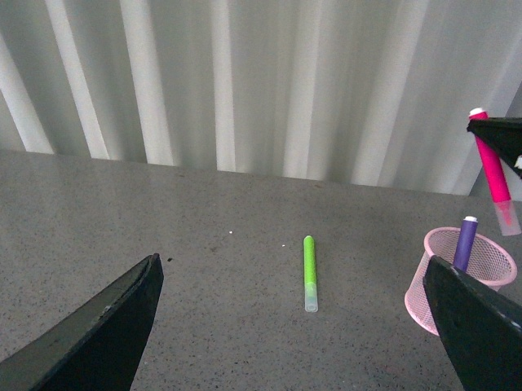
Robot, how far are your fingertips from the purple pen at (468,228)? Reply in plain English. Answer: Right now, the purple pen at (468,228) is 34.5 cm from the gripper tips.
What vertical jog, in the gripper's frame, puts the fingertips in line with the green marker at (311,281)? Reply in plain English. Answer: The up/down move of the end effector in its own frame that lines it up with the green marker at (311,281) is 23.6 cm down.
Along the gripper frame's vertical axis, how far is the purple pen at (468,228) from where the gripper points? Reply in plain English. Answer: The TCP, moving up or down in the end effector's frame to center on the purple pen at (468,228), needs to go 14.0 cm down.
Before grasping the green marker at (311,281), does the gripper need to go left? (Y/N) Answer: N
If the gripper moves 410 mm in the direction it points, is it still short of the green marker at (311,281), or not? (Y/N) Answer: N
